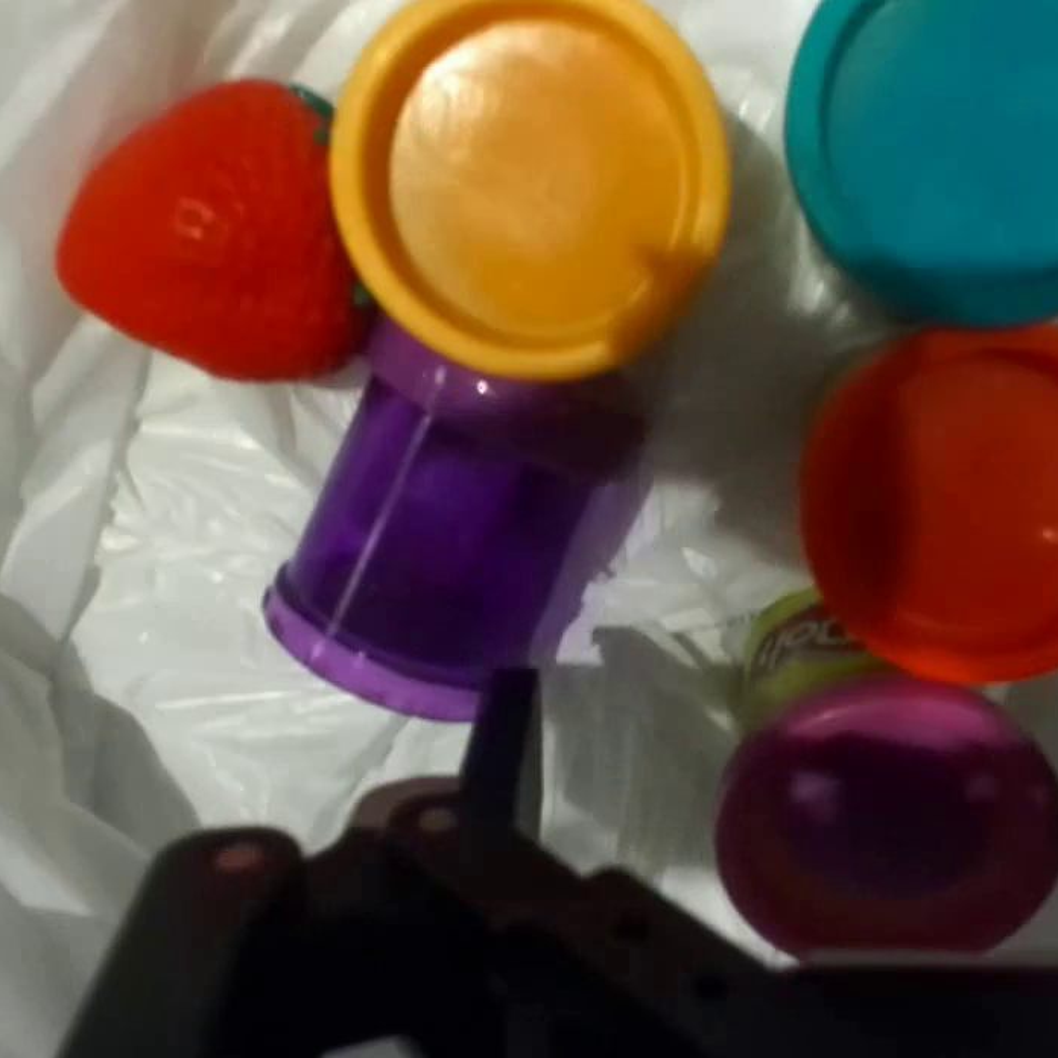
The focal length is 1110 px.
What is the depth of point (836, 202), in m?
0.142
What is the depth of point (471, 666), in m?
0.180
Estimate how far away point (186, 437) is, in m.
0.206
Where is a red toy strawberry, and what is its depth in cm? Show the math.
Pixel: (199, 256)
Endpoints: (176, 105), (230, 378)
Apparent span = √((230 - 176)² + (378 - 105)²) = 278 px
Real span ≈ 4.0 cm
Depth = focal length × real span / apparent span = 1110 × 4.0 / 278 = 16.0 cm
